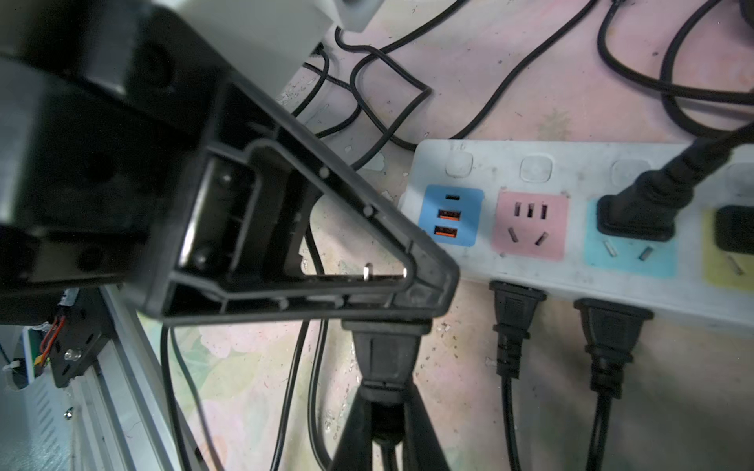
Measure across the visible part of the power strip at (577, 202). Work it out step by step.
Actual size ≈ 7.9 cm
Edge pixels: (575, 298), (579, 142)
Apparent size = √((579 - 575)² + (298 - 142)²) = 156 px
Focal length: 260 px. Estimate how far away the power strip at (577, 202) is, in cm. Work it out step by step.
Distance from the camera = focal length · actual size / apparent size = 260 · 7.9 / 156 = 13.2 cm
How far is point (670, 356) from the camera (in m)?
0.13
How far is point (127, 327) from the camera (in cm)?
26.3
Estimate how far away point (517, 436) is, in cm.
13.8
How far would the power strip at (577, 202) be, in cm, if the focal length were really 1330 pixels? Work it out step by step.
Distance from the camera = focal length · actual size / apparent size = 1330 · 7.9 / 156 = 67.4 cm
